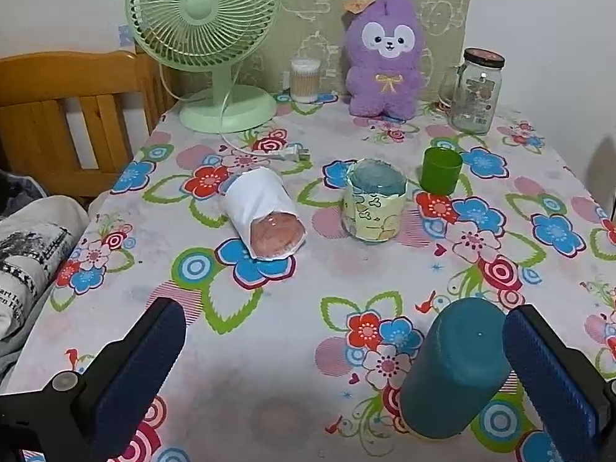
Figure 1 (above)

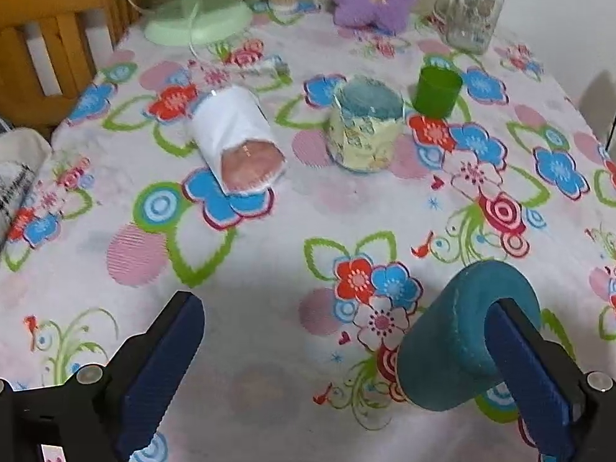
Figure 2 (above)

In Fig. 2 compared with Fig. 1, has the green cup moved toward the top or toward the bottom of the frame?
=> toward the top
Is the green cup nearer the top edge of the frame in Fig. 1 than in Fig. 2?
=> no
